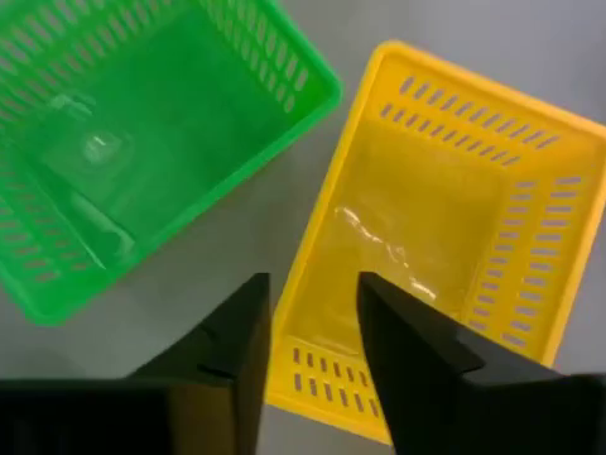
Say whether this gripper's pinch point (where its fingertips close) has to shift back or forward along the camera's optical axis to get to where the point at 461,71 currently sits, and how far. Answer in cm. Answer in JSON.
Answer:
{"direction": "forward", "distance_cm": 5.5}

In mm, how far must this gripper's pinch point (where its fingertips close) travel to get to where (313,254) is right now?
114

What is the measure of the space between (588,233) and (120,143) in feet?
0.728

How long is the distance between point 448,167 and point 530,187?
0.041 meters

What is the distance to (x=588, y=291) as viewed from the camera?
241mm

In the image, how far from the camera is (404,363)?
76 mm

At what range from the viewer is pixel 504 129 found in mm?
191

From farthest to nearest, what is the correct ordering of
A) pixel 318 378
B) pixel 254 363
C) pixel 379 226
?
pixel 379 226 > pixel 318 378 > pixel 254 363

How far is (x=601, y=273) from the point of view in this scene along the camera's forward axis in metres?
0.242

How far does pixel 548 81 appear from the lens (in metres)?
0.239

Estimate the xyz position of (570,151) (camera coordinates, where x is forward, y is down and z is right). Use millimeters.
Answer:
(185, -34, 117)

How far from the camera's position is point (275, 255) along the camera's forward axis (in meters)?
0.222

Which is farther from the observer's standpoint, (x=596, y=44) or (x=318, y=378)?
(x=596, y=44)

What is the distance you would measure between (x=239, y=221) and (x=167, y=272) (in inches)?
1.83

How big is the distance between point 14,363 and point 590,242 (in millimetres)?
275

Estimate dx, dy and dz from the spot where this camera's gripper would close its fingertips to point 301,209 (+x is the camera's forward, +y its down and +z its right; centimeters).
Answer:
(11.4, -2.8, -0.7)

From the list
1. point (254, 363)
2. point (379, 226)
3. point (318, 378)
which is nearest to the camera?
point (254, 363)

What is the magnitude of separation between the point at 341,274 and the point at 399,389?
145mm

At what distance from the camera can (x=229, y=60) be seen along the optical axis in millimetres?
220

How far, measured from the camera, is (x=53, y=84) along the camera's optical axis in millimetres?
207

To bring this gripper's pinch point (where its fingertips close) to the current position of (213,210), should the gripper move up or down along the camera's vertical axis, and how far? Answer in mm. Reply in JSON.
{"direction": "up", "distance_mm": 27}

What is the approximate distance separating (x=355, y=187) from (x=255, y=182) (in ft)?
0.177

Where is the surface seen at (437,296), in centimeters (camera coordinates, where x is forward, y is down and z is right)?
(23.0, 3.8, 7.4)

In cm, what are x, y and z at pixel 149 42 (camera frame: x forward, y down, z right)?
(21.8, -10.0, -8.3)

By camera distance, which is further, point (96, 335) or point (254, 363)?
point (96, 335)

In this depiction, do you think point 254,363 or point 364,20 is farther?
point 364,20

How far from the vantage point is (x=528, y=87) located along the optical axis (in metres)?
0.238
